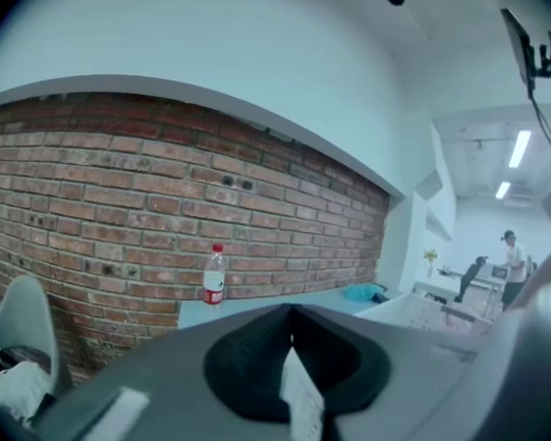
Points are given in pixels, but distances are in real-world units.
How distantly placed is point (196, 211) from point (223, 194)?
11.1cm

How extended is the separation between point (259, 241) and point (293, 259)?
7.35 inches

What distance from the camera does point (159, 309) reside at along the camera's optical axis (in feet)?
1.426

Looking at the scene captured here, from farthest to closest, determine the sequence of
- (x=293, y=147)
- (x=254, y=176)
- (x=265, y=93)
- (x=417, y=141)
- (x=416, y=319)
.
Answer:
1. (x=417, y=141)
2. (x=293, y=147)
3. (x=254, y=176)
4. (x=265, y=93)
5. (x=416, y=319)

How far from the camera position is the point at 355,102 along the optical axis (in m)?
0.618

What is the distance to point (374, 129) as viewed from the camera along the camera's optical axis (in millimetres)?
688

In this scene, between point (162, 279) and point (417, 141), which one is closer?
point (162, 279)

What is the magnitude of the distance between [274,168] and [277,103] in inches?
9.46

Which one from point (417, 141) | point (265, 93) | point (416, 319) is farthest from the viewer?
point (417, 141)

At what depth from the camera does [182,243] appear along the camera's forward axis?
47.6 centimetres

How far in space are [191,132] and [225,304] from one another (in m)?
0.622

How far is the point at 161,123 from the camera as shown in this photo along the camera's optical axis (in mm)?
416

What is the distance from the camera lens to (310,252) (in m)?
0.706

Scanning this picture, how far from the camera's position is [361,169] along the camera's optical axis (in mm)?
710

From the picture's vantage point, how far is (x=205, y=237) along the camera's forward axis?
1.668 ft

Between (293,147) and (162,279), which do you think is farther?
(293,147)

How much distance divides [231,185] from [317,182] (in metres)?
0.392

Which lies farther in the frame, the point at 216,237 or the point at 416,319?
the point at 216,237

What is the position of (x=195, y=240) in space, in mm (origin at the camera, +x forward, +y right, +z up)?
(494, -275, -67)

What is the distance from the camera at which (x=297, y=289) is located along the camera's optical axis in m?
0.688

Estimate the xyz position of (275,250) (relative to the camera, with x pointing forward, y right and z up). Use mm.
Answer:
(627, -1, -122)

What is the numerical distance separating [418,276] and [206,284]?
182.6 centimetres

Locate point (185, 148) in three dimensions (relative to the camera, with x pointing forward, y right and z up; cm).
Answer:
(46.3, -30.4, 24.6)
